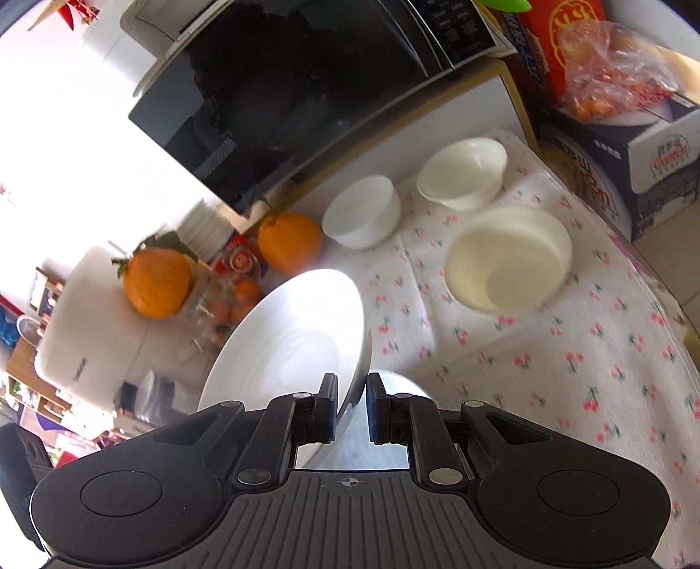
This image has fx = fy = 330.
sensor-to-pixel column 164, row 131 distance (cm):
34
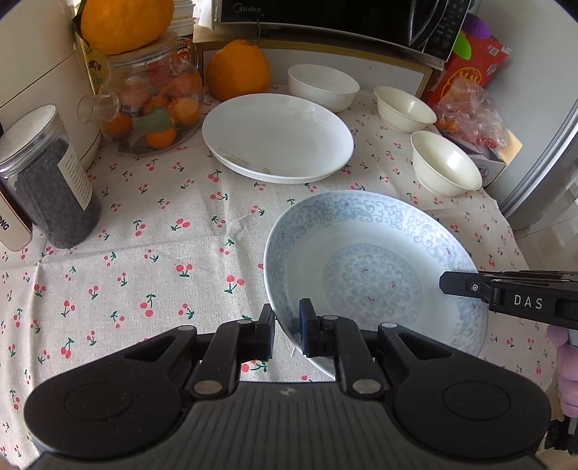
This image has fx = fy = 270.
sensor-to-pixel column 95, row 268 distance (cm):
19
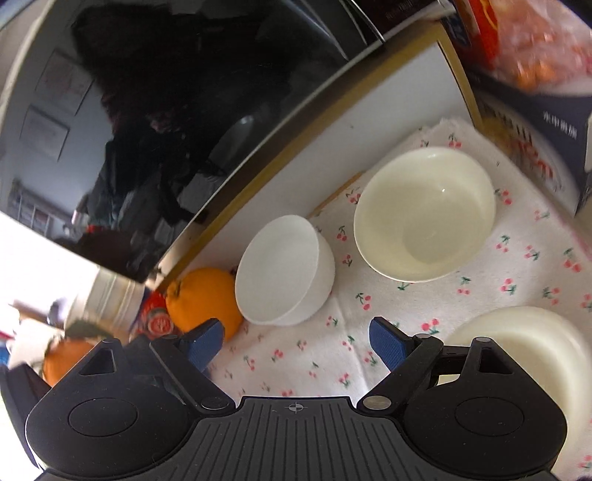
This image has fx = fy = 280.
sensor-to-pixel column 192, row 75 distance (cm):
15
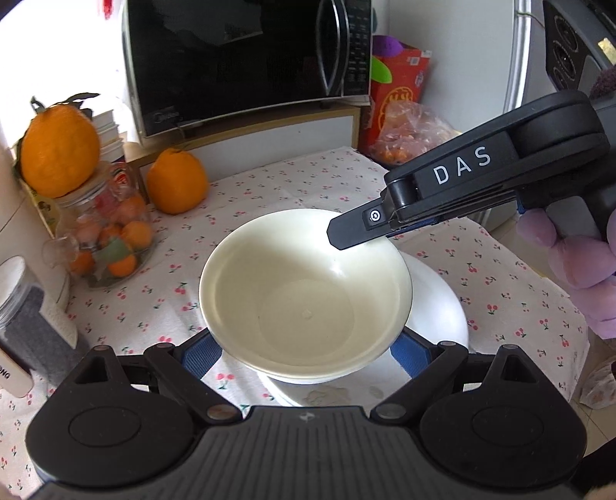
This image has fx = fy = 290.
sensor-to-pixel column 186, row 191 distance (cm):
37
